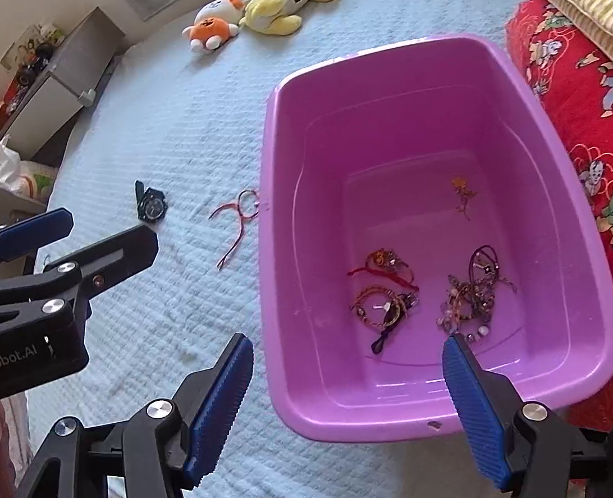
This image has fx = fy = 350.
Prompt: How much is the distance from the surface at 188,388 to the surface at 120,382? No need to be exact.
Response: 583 mm

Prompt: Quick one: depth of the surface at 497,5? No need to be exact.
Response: 508 mm

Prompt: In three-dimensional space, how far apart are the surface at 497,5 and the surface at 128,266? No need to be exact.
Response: 794 mm

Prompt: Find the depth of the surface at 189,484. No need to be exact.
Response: 63 mm

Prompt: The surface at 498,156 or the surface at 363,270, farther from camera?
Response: the surface at 363,270

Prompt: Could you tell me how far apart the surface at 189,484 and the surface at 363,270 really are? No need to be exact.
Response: 376 mm

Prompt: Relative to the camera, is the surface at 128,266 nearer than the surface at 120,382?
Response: yep

